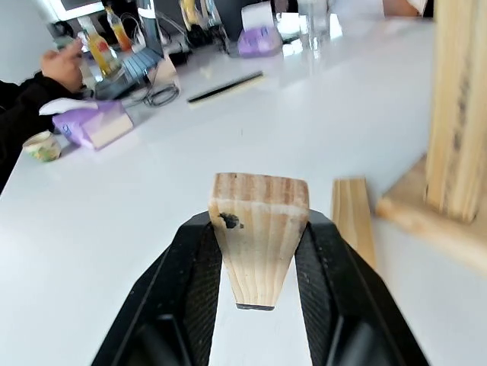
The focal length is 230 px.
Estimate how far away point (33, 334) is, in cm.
20.8
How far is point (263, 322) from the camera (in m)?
0.181
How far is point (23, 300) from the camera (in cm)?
23.6
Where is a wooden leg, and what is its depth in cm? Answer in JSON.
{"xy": [259, 213], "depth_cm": 7.2}
